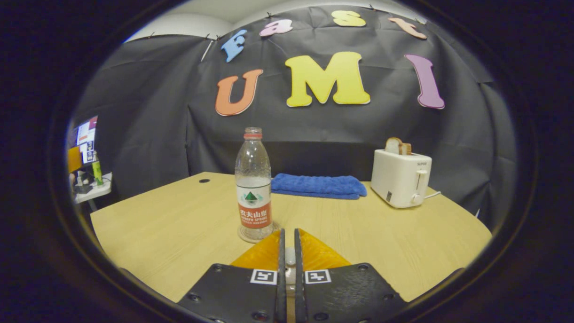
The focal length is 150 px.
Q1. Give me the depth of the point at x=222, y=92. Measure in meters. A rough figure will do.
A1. 0.78 m

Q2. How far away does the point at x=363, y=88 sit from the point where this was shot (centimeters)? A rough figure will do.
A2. 53 cm

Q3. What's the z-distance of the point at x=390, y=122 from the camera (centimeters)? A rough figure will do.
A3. 52 cm

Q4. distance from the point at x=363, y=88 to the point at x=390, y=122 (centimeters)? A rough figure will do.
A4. 19 cm

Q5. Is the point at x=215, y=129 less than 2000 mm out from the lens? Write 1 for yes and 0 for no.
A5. 1

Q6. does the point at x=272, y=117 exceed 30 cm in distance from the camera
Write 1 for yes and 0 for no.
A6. 1

